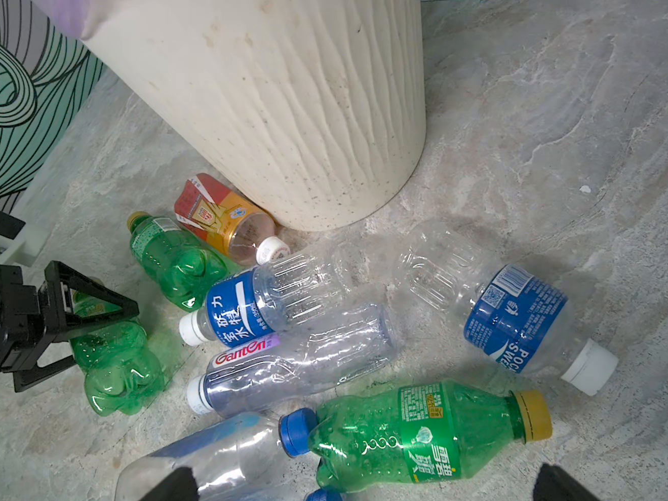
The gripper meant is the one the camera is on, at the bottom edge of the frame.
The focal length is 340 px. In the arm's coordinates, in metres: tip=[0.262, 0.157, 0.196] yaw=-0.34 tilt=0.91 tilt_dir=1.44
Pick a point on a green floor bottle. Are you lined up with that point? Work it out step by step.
Green floor bottle: pixel (419, 433)
Where the gripper would land if it went straight down: (417, 467)
Offset right in the image ≈ 0.004 m
Offset up in the image ≈ 0.018 m
Image right, in the arm's axes = (cos(yaw), sin(yaw)) = (cos(-0.34), sin(-0.34)) = (0.943, -0.333)
Image up, in the arm's axes = (-sin(yaw), cos(yaw)) = (0.333, 0.943)
Move = offset right · image right + offset up · image up = 0.004 · (0.943, -0.333) + 0.018 · (0.333, 0.943) = (0.010, 0.016) m
New position = tip + move = (0.262, 0.157) + (0.010, 0.016) = (0.272, 0.173) m
Distance to move = √(0.010² + 0.016²) = 0.019 m
Lined up (within 0.02 m)? 0.019 < 0.02, so yes
